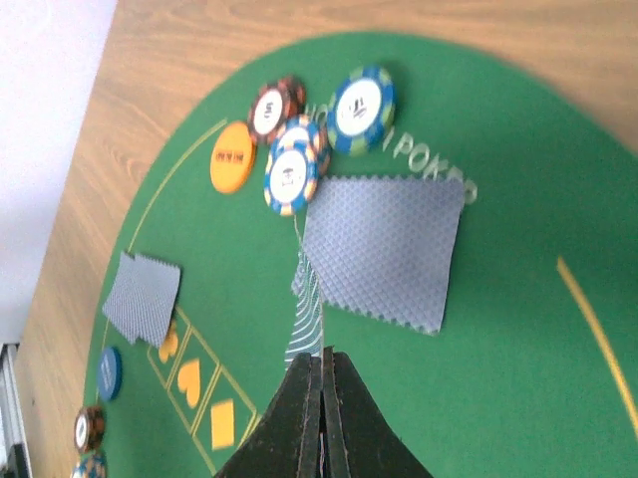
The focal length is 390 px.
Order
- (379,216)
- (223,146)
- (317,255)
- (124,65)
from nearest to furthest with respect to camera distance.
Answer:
(379,216) → (317,255) → (223,146) → (124,65)

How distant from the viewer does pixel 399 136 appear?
18.1 centimetres

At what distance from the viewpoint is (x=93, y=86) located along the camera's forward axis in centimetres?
55.3

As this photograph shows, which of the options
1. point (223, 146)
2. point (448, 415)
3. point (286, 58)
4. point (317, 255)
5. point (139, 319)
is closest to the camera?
point (448, 415)

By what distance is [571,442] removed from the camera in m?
0.120

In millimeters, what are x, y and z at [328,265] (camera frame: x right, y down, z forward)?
(4, 12, 195)

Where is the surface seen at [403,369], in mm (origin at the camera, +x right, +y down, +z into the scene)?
(34, 54, 162)

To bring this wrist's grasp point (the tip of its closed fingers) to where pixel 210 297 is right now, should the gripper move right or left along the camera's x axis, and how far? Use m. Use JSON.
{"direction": "left", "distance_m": 0.075}

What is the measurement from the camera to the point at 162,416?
0.286 meters

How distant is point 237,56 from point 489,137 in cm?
21.5

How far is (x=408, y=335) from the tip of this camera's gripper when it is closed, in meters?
0.077

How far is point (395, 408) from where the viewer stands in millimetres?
162

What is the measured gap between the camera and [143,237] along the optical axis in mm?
356

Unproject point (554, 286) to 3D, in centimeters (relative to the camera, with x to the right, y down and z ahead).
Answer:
(7.8, 1.5, 13.0)

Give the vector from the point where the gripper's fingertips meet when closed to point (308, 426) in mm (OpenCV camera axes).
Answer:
(-2, -3, -32)

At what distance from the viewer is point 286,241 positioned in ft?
0.730

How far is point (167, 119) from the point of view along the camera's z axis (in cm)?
36.0

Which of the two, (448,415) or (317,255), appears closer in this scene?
(448,415)

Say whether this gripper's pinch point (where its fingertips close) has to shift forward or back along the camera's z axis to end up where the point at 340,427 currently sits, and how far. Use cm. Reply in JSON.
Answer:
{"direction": "back", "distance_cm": 3.5}

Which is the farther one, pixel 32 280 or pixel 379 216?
pixel 32 280

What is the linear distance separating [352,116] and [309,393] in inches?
5.80

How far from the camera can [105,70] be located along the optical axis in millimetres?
526

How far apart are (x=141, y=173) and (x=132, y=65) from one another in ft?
0.528

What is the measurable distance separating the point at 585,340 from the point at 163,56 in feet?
1.386

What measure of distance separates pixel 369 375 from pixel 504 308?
2.61 inches

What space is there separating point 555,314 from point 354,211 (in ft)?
0.310

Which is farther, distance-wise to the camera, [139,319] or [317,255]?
[139,319]
